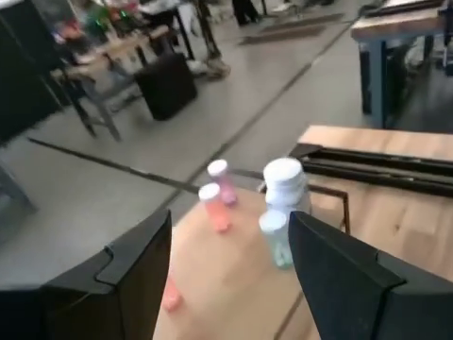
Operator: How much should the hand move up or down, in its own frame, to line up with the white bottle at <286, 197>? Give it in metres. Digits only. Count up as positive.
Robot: -0.074
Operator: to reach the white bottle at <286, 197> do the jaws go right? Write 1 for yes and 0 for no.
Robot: 1
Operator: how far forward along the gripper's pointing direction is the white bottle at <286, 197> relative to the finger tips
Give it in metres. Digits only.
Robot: 0.185
